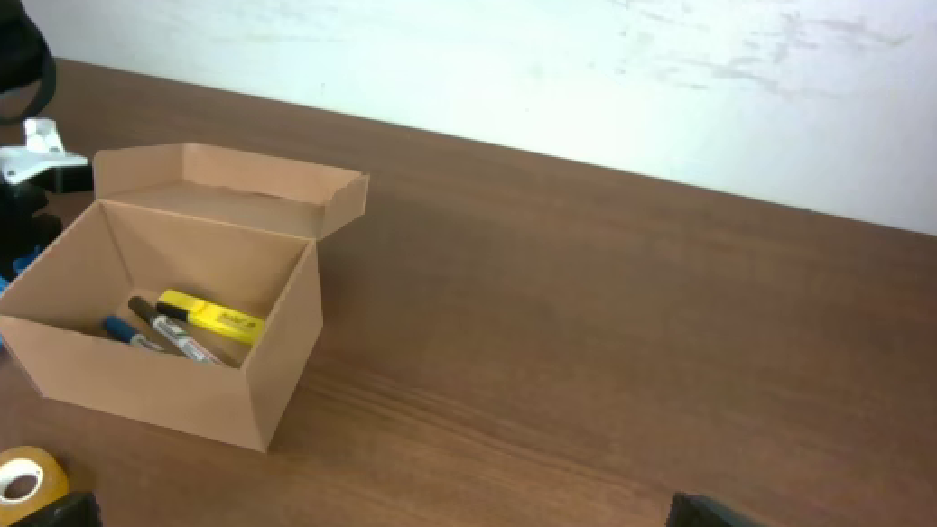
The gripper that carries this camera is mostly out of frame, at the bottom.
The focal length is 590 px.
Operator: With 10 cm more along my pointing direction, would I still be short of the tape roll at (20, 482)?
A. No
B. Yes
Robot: B
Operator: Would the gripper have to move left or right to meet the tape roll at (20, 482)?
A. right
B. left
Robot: B
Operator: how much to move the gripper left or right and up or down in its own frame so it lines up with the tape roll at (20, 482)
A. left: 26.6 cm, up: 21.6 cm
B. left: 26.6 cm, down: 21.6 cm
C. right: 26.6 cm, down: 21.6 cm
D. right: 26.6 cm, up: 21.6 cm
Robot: B
